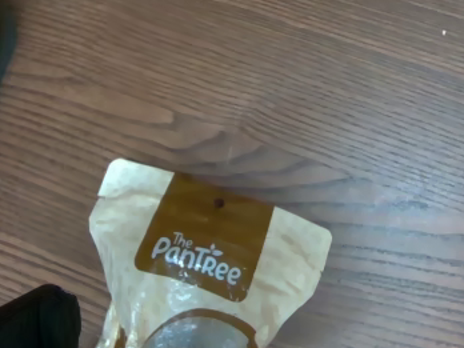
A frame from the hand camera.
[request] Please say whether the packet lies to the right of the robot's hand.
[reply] No
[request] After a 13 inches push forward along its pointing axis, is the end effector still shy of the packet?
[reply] No
